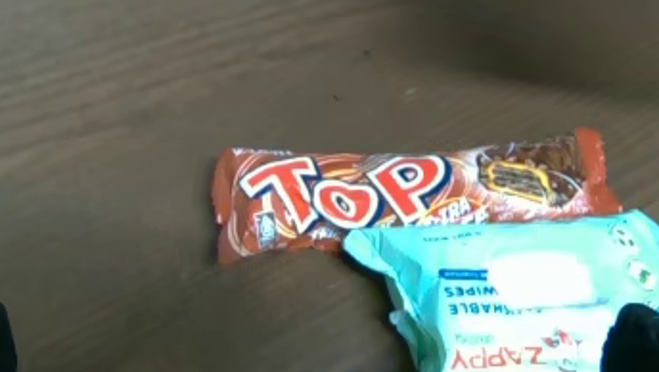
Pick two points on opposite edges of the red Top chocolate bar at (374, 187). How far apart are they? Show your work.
True size ≈ 17.0 cm
Opposite edges: (215, 206), (603, 162)
Apparent size = √((603 − 215)² + (206 − 162)²) = 390 px
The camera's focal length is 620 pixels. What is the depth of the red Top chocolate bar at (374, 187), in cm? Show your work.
Distance = focal length × true size / apparent size = 620 × 17.0 / 390 = 27.0 cm
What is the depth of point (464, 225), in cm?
22.7
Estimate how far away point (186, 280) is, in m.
0.247
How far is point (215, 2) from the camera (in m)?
0.364
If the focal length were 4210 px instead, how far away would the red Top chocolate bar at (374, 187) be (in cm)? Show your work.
Distance = focal length × true size / apparent size = 4210 × 17.0 / 390 = 183.5 cm
